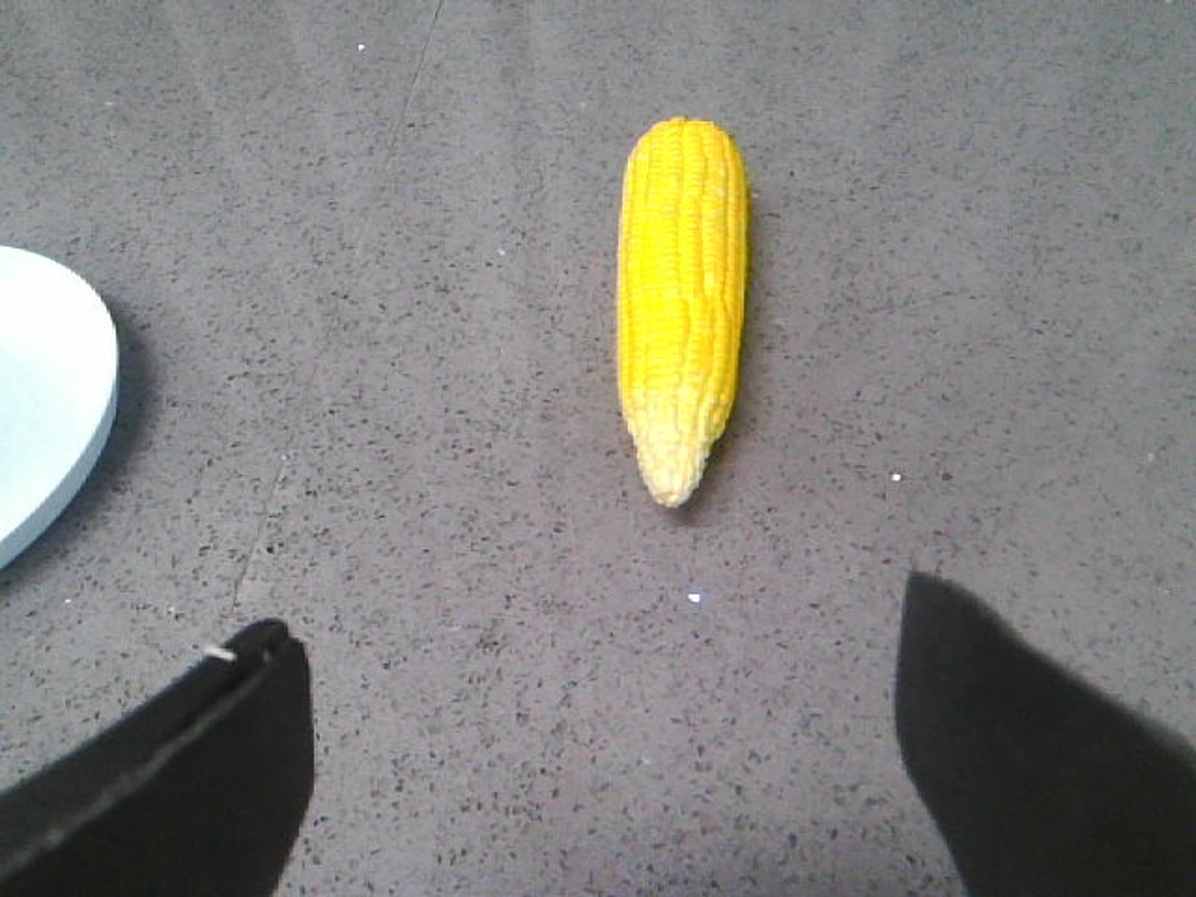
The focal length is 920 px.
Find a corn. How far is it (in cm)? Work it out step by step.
Location: (683, 225)
Endpoints: (619, 312), (742, 312)
Apparent size = 742 - 619 = 123 px
True size ~ 4.5 cm
Distance = focal length * true size / apparent size = 920 * 4.5 / 123 = 33.7 cm
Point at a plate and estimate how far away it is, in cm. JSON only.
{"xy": [56, 326], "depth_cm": 36.7}
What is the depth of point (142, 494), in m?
0.326
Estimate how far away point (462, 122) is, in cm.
46.6
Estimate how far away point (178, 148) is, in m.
0.456
